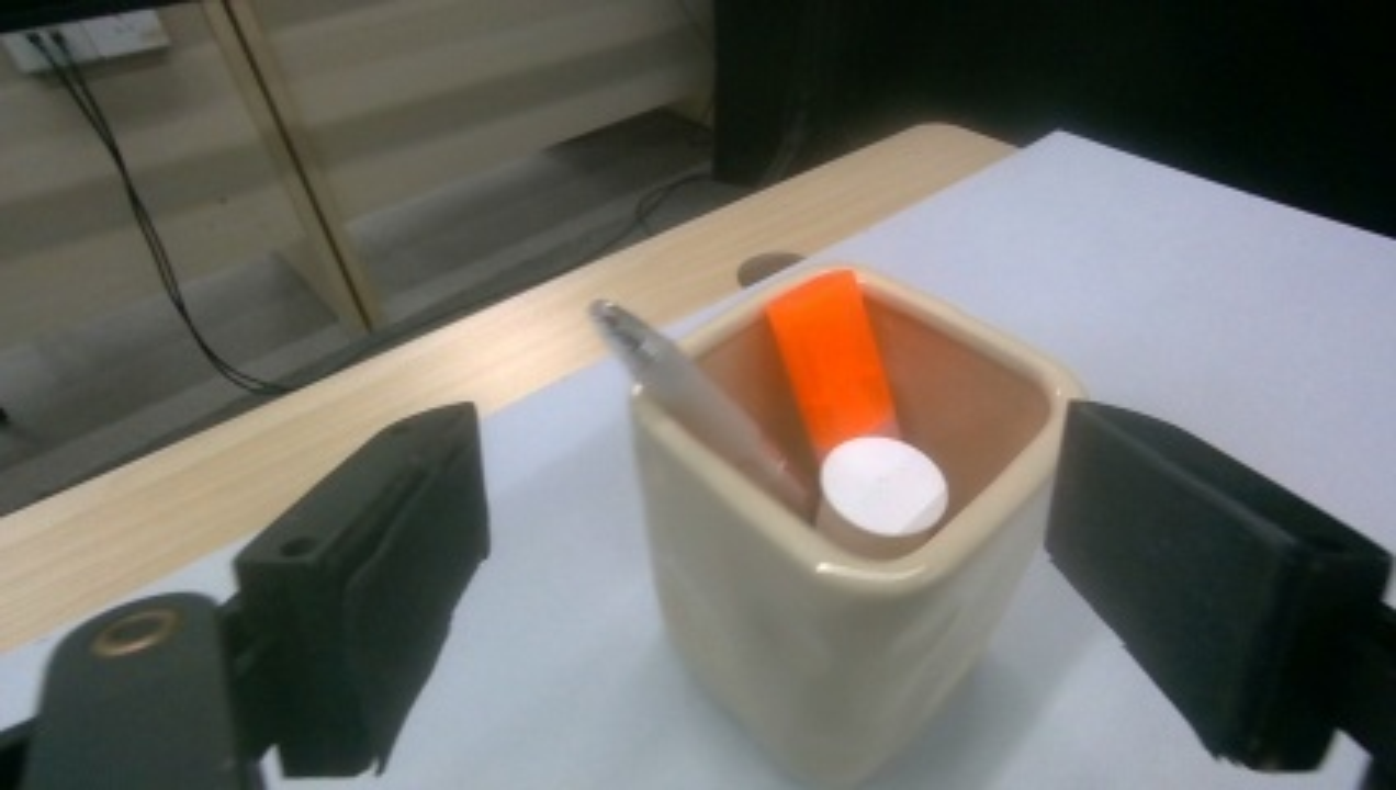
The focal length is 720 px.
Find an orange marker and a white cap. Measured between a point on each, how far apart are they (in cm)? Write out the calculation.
Orange marker: pixel (818, 314), depth ≈ 17.8 cm
White cap: pixel (884, 501), depth ≈ 14.9 cm
Offset in the image plane ≈ 4.3 cm
Depth offset = 17.8 − 14.9 = 2.9 cm
Distance = √(offset in the image plane² + depth offset²) = √(4.3² + 2.9²) = 5.2 cm
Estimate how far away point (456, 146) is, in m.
1.39
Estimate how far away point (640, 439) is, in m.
0.16
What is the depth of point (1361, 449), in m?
0.28
